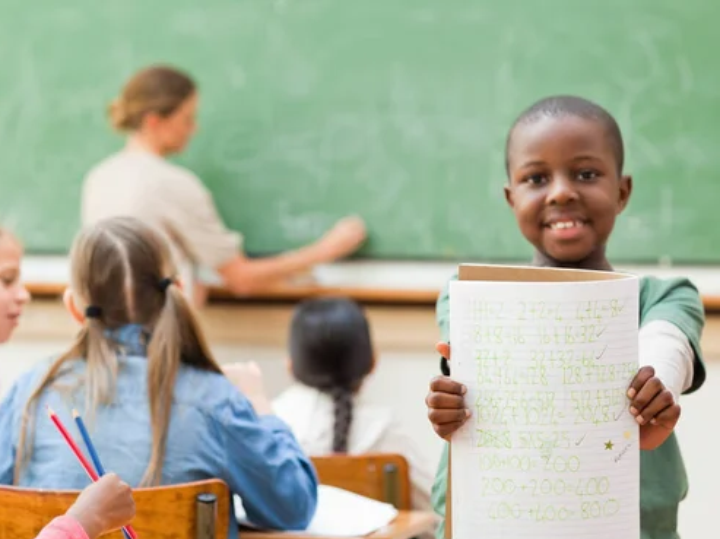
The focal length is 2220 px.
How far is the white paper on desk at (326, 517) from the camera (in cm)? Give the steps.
Opposite edges: (233, 496), (396, 517)
Real size: about 30.0 cm
Apparent size = sqrt((396 - 233)^2 + (517 - 496)^2) = 164 px
Depth = focal length * real size / apparent size = 2220 * 30.0 / 164 = 406.1 cm
